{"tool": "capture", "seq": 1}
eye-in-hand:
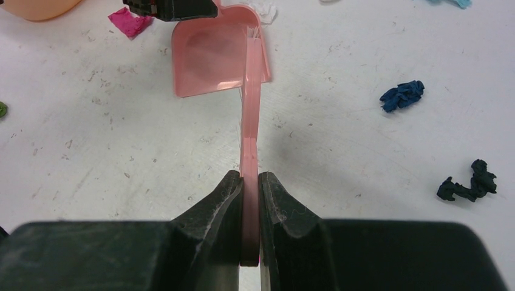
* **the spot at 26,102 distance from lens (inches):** 18
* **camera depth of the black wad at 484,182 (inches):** 11
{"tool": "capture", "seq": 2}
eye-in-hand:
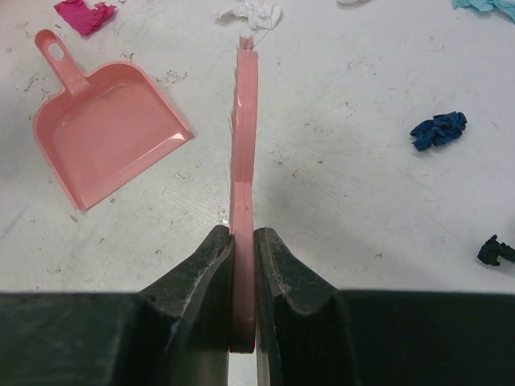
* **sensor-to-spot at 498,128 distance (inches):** 14
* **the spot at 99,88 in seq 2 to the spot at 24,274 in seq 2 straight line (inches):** 9
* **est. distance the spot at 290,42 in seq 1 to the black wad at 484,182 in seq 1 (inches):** 12
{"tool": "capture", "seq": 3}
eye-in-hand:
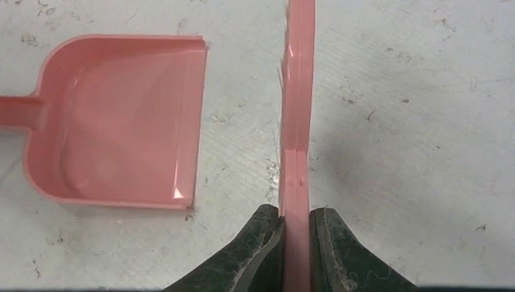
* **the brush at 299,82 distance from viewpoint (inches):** 6
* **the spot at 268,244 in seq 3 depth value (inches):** 4
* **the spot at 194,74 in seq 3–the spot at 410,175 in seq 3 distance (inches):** 8
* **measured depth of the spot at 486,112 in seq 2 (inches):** 14
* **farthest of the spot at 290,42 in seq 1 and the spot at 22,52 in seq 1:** spot at 22,52 in seq 1
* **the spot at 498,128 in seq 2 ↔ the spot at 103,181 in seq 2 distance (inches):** 16
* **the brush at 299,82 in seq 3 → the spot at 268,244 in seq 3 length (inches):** 3
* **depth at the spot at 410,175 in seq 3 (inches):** 12
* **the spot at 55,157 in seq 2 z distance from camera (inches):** 15
